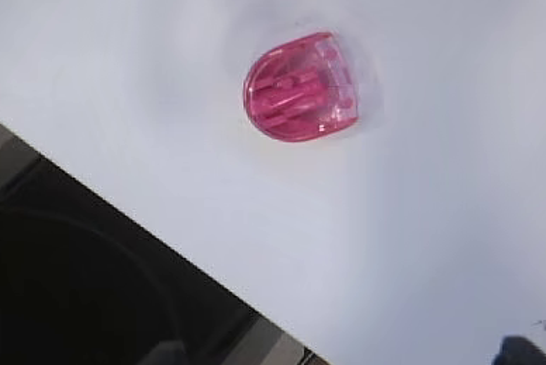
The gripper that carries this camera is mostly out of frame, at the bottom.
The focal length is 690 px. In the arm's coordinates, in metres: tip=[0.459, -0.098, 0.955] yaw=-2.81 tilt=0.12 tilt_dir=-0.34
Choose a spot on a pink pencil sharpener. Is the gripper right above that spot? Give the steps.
Pink pencil sharpener: at (300, 89)
Going straight down, the gripper lands at: (365, 138)
Offset right in the picture ≈ -0.024 m
Offset up in the picture ≈ 0.021 m
Picture right, in the arm's axes = (cos(yaw), sin(yaw)) = (cos(-2.81), sin(-2.81)) = (-0.946, -0.326)
Picture up, in the arm's axes = (-sin(yaw), cos(yaw)) = (0.326, -0.946)
Move = offset right × picture right + offset up × picture up = -0.024 × (-0.946, -0.326) + 0.021 × (0.326, -0.946) = (0.030, -0.012) m
Target = tip + move = (0.459, -0.098) + (0.030, -0.012) = (0.489, -0.110) m
Distance to move = √(0.030² + (-0.012)²) = 0.032 m
Lined up (within 0.02 m)? 0.032 ≥ 0.02, so no
